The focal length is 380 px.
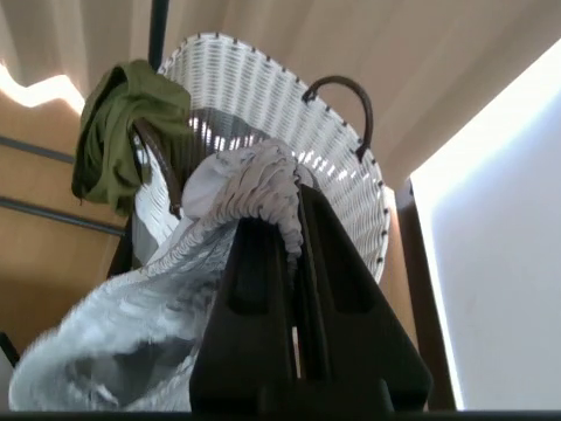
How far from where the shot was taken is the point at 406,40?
89.4 cm

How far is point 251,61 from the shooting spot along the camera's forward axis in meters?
0.622

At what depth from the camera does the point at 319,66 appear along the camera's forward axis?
3.141 feet

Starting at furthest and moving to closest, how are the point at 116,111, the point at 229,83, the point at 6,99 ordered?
the point at 6,99
the point at 229,83
the point at 116,111

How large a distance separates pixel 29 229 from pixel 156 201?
47.7 cm

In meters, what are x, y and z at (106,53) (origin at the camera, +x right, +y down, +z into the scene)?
(-0.412, -0.373, 0.873)

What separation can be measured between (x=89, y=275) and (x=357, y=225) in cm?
53.8

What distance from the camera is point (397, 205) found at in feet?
3.966

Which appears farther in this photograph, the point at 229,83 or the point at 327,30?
the point at 327,30

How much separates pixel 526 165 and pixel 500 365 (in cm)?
41.5

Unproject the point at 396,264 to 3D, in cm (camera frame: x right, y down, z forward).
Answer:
(32.2, 15.1, 107.6)

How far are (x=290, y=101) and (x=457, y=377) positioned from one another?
719mm

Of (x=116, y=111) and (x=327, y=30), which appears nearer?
(x=116, y=111)

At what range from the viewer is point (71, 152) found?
848 millimetres

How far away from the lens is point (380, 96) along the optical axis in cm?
102.1

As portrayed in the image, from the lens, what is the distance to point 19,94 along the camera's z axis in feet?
2.844

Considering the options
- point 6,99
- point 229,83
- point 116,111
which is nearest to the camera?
point 116,111

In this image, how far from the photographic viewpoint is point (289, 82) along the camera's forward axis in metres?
0.604

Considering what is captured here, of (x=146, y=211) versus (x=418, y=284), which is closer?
(x=146, y=211)

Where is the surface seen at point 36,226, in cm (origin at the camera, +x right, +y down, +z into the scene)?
(-50.4, 3.3, 75.1)

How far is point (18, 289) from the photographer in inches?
27.10

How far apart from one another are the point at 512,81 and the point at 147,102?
0.801m

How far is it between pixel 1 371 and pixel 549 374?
0.940 meters
